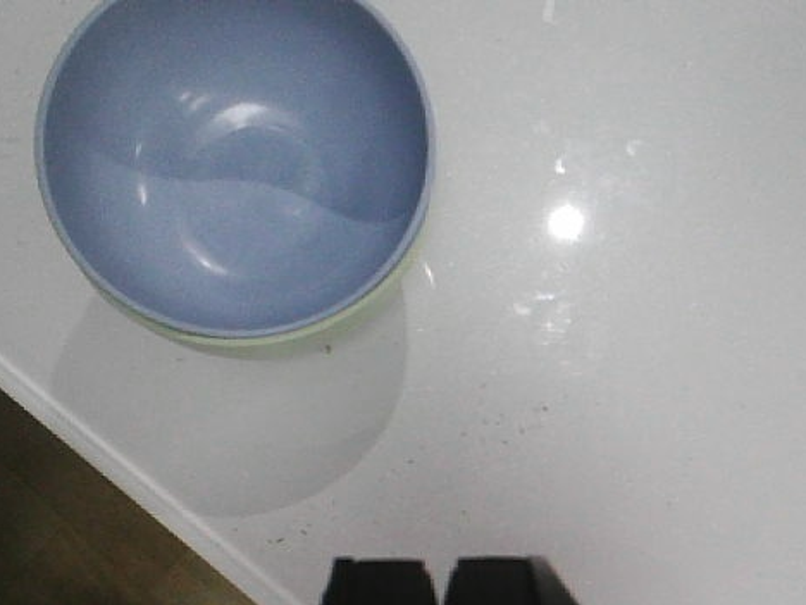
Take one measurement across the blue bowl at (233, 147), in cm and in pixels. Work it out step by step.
Actual size: about 13.3 cm
Edges: (38, 169), (429, 169)
Apparent size = 429 - 38 = 391 px
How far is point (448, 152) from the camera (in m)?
0.381
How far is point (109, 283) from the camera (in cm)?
28.8
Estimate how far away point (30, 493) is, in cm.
108.4
